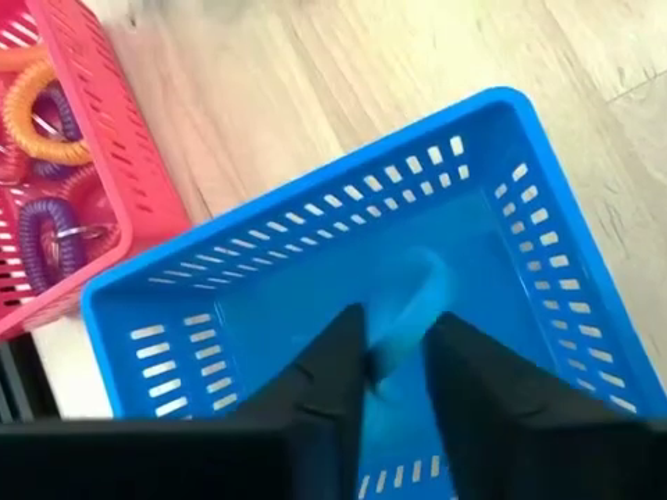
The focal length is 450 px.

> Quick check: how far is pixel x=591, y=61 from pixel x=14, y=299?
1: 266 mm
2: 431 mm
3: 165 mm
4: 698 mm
1
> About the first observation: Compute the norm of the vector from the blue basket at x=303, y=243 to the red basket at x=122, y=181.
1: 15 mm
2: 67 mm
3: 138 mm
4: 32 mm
2
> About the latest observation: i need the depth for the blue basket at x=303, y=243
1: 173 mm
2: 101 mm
1
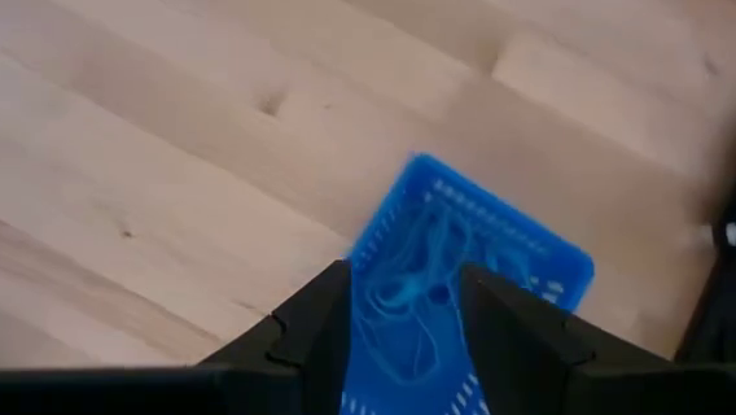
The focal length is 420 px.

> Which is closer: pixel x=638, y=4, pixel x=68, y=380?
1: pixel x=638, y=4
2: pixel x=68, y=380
2
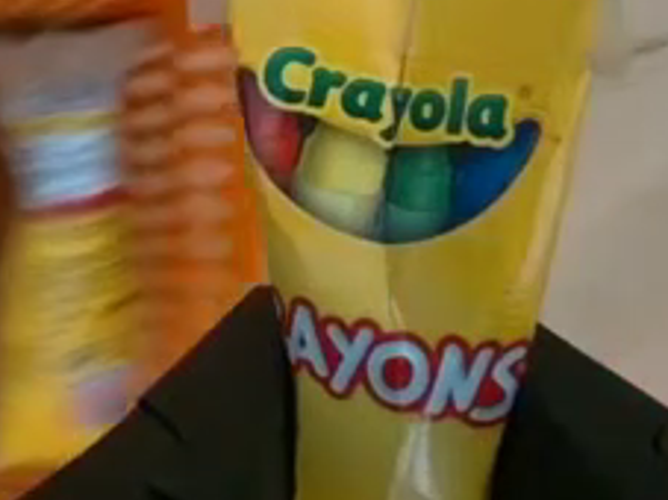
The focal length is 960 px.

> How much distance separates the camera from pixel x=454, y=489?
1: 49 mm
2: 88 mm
2
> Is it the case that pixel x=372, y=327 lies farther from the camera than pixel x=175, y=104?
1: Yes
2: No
2
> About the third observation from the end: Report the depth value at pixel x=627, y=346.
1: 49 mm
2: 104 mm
2
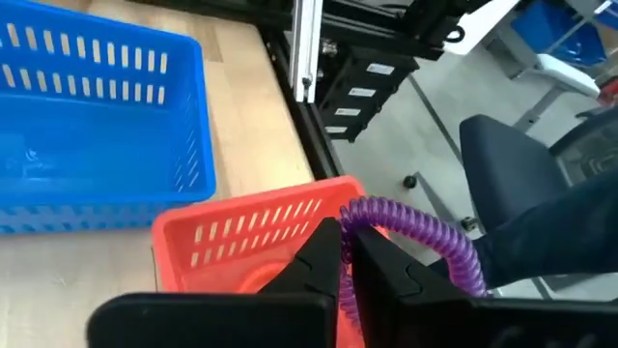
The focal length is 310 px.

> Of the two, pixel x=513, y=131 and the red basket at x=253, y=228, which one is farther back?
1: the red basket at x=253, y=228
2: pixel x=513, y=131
2
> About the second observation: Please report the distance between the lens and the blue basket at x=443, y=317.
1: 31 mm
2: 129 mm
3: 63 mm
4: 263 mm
4
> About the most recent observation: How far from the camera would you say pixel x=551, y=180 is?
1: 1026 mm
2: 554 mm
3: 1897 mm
1
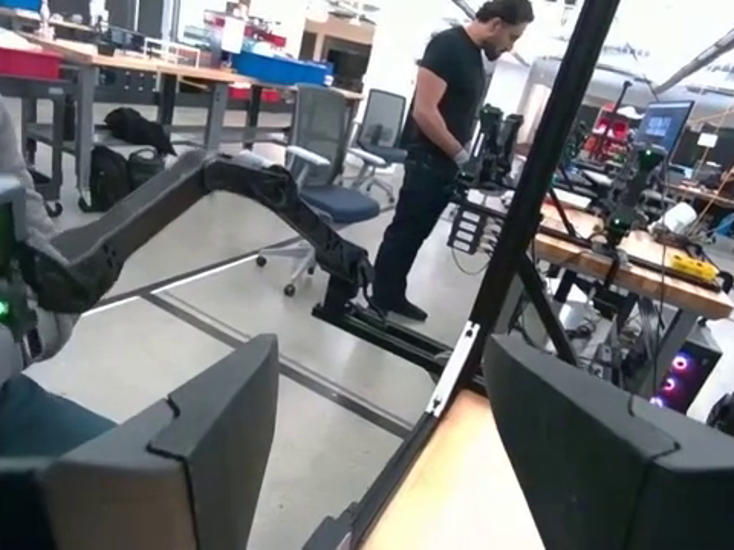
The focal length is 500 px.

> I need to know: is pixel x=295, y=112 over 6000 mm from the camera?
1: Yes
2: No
2
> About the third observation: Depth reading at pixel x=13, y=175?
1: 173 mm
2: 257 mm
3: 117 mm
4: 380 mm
1
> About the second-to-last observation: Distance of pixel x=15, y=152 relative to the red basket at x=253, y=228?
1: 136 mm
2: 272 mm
1
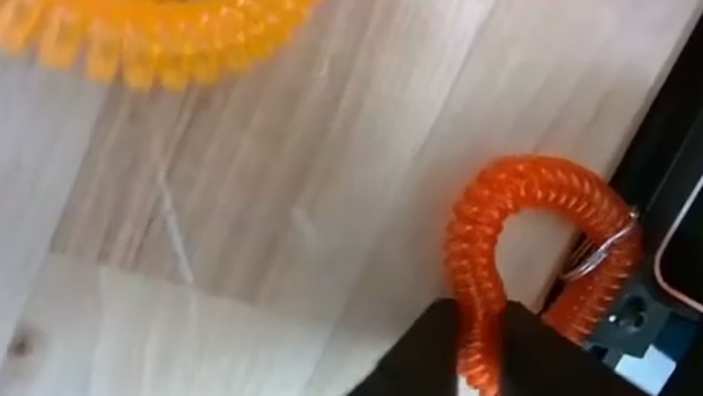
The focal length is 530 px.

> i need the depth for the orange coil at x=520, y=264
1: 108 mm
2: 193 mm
1
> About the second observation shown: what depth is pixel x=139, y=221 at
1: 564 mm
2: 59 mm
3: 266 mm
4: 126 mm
3
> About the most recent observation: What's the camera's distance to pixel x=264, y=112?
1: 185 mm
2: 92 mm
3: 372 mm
2
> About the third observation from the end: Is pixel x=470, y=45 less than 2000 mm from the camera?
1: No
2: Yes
1
